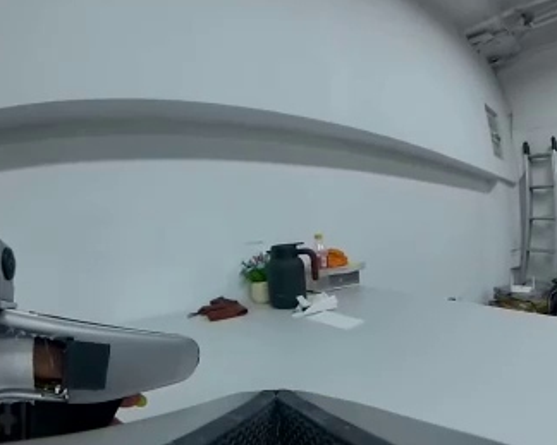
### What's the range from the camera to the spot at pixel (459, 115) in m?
1.75 m.

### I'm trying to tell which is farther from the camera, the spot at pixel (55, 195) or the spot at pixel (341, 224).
The spot at pixel (341, 224).

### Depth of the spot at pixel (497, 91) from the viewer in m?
2.42 m.

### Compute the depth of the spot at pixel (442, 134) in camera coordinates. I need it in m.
1.56 m.

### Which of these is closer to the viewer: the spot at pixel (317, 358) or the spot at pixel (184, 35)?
The spot at pixel (317, 358).

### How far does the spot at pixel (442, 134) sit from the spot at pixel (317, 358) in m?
1.74 m.

